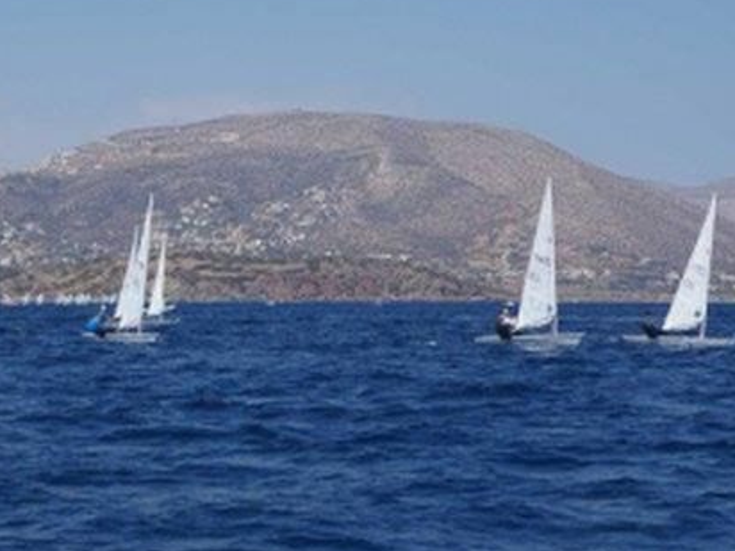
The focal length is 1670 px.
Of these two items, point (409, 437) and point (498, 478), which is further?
point (409, 437)

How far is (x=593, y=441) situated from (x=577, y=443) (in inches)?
29.2

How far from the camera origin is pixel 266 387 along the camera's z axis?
62.0 m

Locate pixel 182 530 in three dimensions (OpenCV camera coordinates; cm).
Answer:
(-279, 385, 2508)

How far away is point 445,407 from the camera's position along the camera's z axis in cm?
5128

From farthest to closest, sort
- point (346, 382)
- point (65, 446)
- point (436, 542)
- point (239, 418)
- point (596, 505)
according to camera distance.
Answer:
point (346, 382) → point (239, 418) → point (65, 446) → point (596, 505) → point (436, 542)

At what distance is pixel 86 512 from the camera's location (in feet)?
88.3

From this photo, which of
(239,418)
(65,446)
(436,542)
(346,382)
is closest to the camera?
(436,542)

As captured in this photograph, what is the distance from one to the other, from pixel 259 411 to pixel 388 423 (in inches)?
252

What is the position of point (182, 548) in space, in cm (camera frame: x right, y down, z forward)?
(-259, 383, 2334)

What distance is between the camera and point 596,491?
1200 inches

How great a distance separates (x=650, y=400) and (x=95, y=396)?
18443 mm

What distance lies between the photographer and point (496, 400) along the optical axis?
54.5 m

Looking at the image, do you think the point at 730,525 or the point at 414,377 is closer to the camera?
the point at 730,525

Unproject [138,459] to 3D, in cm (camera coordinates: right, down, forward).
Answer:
(-489, 392, 3542)

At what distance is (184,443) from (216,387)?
73.9 ft

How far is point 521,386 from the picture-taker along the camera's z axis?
205 ft

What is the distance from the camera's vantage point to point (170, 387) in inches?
2422

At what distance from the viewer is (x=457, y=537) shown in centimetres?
2463

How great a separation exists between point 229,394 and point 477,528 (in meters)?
32.7

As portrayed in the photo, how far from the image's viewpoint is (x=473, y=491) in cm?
3007

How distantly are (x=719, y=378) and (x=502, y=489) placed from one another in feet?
127

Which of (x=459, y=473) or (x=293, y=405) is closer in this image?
(x=459, y=473)
